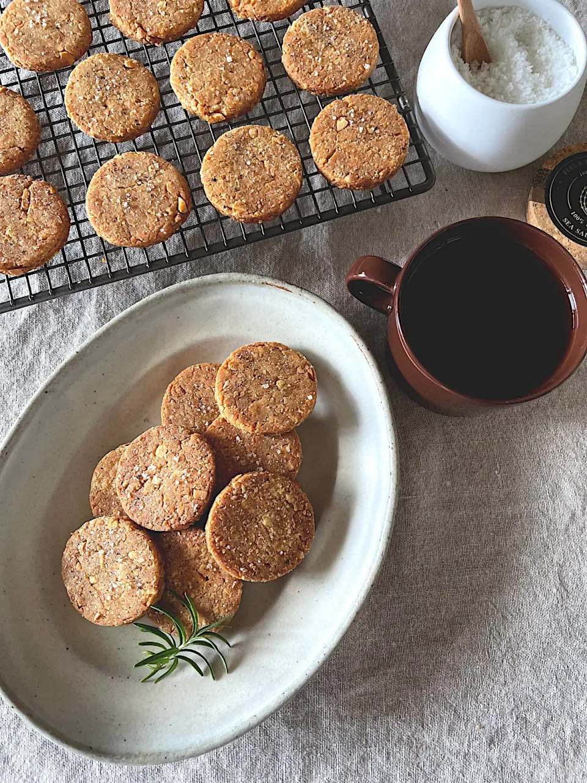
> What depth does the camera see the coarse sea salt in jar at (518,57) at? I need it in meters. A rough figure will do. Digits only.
0.52
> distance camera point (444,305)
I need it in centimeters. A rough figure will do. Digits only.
50
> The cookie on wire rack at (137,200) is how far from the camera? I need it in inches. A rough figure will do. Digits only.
20
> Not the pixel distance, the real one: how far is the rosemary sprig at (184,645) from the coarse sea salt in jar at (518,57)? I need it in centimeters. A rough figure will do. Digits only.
33
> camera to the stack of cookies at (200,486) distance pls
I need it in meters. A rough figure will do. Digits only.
0.50
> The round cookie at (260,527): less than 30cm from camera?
No.
